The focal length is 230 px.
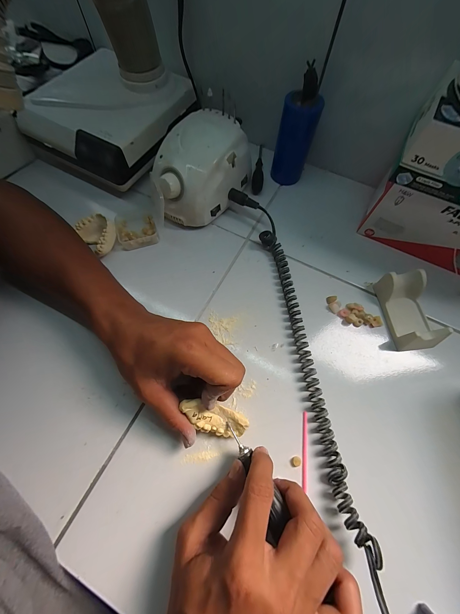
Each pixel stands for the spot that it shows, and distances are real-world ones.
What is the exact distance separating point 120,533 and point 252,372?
198 millimetres

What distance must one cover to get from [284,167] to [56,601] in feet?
1.887

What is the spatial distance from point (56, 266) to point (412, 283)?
0.418m

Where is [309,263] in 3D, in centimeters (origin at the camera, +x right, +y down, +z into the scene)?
(11.1, -6.0, 33.1)

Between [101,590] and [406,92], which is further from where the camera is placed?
[406,92]

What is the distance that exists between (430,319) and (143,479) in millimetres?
382

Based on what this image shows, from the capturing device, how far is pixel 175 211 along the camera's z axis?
323mm

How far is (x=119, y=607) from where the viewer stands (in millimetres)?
184

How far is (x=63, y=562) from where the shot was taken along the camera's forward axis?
19.3 cm

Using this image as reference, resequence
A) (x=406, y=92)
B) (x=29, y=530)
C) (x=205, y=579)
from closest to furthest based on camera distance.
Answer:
(x=205, y=579), (x=29, y=530), (x=406, y=92)

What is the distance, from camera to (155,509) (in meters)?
0.212

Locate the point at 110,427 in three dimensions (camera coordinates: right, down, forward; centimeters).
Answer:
(-13.0, 13.0, 24.0)

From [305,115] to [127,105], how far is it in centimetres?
24.0

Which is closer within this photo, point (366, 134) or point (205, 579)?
point (205, 579)

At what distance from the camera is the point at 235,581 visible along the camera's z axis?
5.43 inches

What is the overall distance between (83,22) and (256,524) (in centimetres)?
58.5

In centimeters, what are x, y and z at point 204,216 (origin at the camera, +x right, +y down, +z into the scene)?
(-3.7, -12.6, 33.1)

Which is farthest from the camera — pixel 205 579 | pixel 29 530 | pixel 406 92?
pixel 406 92

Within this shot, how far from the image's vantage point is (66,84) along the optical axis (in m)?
0.353

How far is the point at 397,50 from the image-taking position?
1.190 ft

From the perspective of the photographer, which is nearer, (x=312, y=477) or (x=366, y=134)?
(x=312, y=477)

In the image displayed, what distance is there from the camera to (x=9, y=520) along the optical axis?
17.0 cm

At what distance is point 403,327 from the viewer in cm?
29.4
